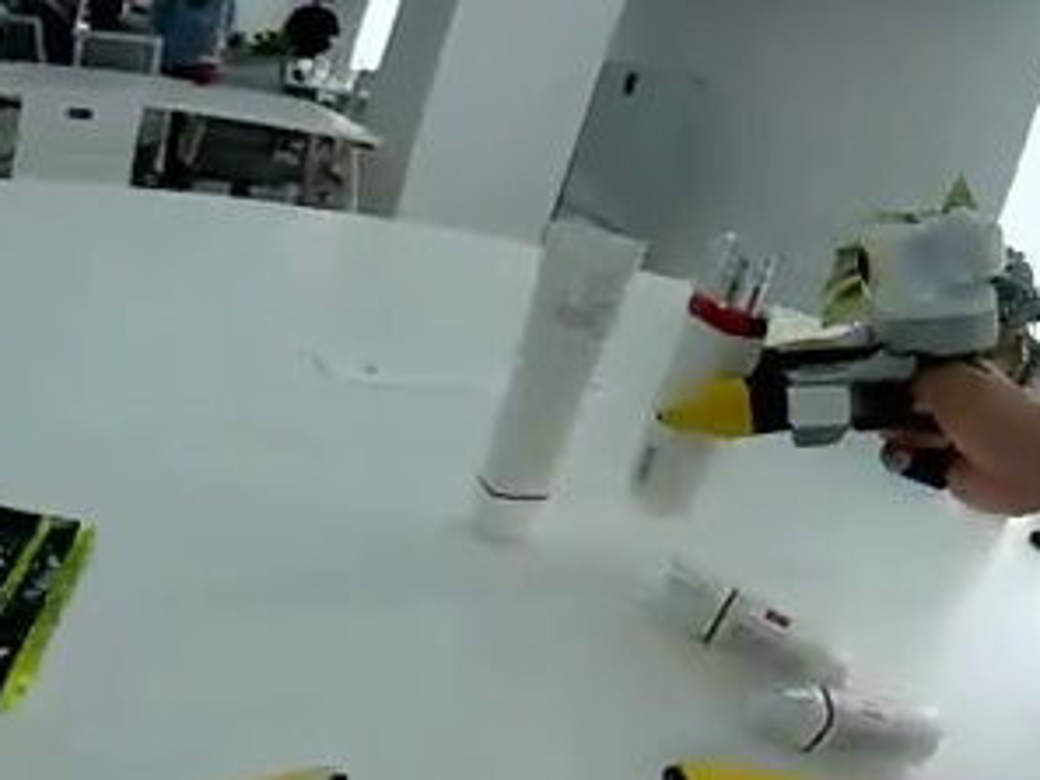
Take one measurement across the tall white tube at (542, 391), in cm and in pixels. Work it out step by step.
Physical size ~ 16.1 cm
Endpoints: (502, 504), (601, 227)
Size in pixels = sqrt((601 - 502)**2 + (504 - 227)**2) = 294 px
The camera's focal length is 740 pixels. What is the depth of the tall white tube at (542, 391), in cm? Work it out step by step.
Depth = focal length * physical size / size in pixels = 740 * 16.1 / 294 = 40.5 cm
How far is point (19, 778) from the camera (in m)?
0.201
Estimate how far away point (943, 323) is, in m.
0.312
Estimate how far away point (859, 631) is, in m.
0.453
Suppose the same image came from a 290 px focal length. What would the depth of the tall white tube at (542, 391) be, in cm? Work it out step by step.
Depth = focal length * physical size / size in pixels = 290 * 16.1 / 294 = 15.9 cm
